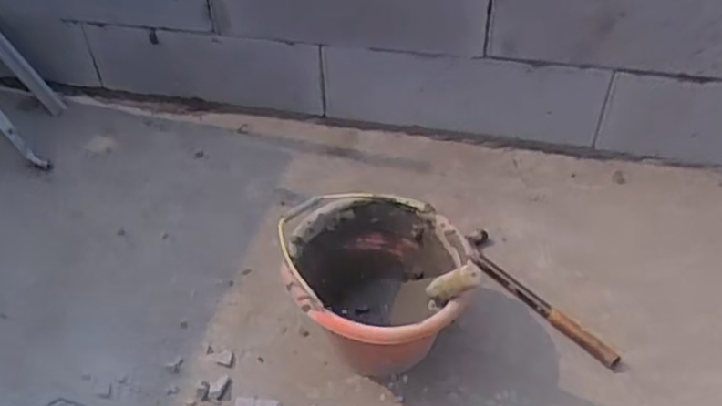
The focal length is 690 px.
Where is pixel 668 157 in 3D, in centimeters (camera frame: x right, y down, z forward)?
(64.8, -9.6, 152.0)

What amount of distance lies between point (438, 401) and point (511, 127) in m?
0.691

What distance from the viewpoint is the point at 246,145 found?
1.655m

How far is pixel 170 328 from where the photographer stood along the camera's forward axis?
1.235m

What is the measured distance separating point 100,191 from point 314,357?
26.26 inches

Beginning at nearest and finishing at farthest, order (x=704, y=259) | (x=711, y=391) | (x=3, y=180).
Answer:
1. (x=711, y=391)
2. (x=704, y=259)
3. (x=3, y=180)

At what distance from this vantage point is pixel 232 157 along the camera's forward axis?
1609 millimetres

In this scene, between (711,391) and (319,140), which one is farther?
(319,140)

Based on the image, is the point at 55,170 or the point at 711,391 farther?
the point at 55,170

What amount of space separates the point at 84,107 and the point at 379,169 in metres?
0.859

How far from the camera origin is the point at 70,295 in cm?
129.9

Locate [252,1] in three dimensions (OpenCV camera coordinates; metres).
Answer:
(-0.245, -0.453, 1.525)

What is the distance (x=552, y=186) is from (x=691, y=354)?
436mm

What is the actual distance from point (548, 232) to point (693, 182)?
34.7 centimetres

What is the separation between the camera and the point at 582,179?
150.8 cm

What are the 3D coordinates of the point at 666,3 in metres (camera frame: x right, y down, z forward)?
(0.552, -0.364, 1.302)

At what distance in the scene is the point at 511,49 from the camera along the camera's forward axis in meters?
1.422

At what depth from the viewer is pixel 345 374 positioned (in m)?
1.163

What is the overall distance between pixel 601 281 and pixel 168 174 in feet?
3.030

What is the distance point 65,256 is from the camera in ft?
4.482

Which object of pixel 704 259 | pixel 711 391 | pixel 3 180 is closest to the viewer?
pixel 711 391

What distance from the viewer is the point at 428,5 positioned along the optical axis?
4.556 feet

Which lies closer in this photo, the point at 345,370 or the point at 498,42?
the point at 345,370
